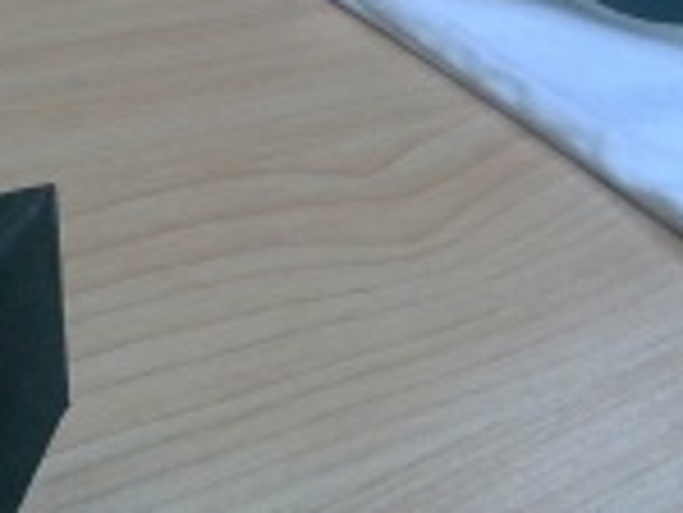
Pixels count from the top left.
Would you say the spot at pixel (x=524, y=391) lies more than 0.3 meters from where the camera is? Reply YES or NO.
NO
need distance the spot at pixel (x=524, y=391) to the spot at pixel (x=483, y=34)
0.129 meters
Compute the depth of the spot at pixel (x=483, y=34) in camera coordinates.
0.273 meters
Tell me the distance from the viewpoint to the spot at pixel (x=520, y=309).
0.194 meters
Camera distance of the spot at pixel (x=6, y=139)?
0.227 meters
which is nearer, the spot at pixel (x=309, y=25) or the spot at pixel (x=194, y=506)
The spot at pixel (x=194, y=506)
